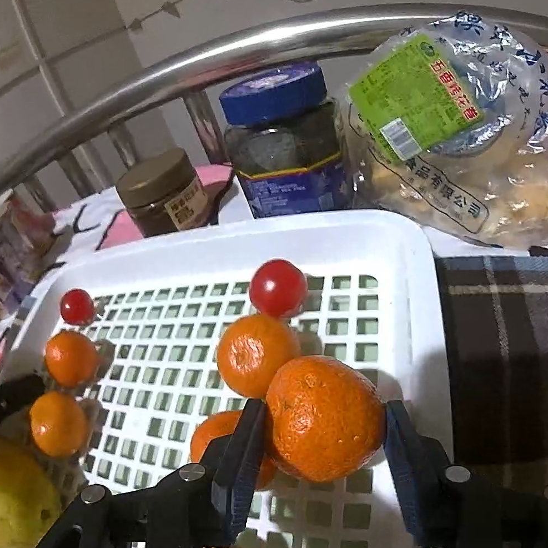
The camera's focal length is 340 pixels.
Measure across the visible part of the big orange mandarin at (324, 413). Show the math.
Actual span ≈ 4.5 cm
Opposite edges: (323, 356), (327, 481)
Apparent span = √((327 − 323)² + (481 − 356)²) = 125 px
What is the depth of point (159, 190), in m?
0.242
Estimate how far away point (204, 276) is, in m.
0.224
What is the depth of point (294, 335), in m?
0.152
